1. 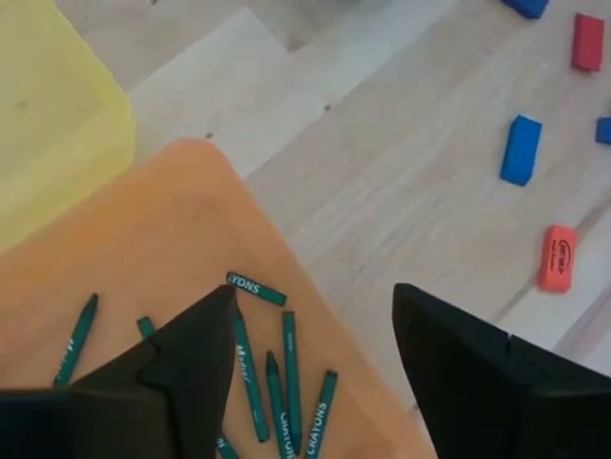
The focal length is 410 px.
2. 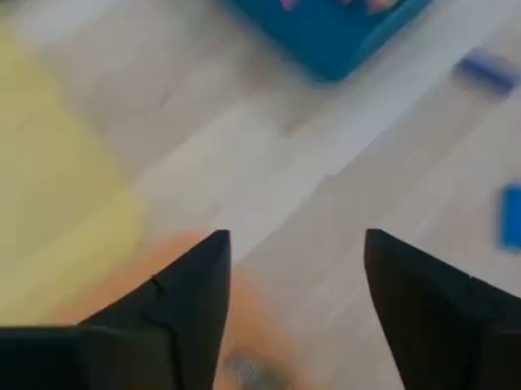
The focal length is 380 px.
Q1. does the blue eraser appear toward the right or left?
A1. right

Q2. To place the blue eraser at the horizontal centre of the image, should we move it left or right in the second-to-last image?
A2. left

